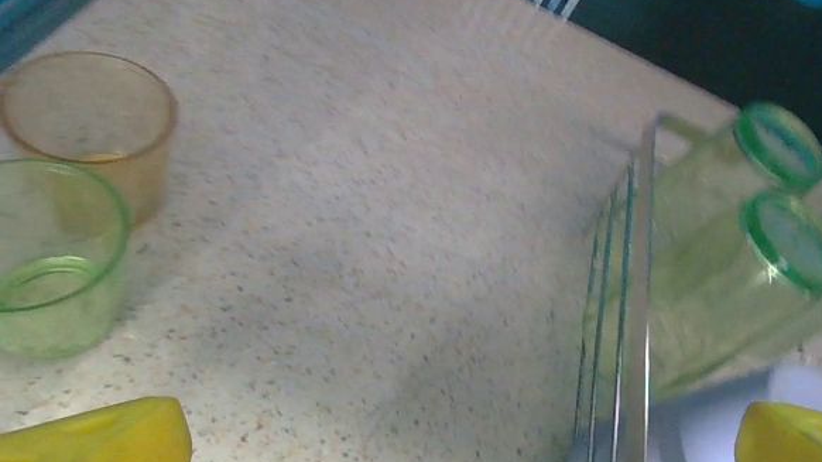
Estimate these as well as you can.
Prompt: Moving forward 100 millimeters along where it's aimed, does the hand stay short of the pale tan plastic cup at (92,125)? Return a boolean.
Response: true

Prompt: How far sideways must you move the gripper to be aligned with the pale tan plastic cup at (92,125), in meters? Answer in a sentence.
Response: For the fingers to line up with the pale tan plastic cup at (92,125), the hand should shift 0.211 meters left.

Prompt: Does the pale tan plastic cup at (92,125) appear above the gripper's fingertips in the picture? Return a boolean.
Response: True.

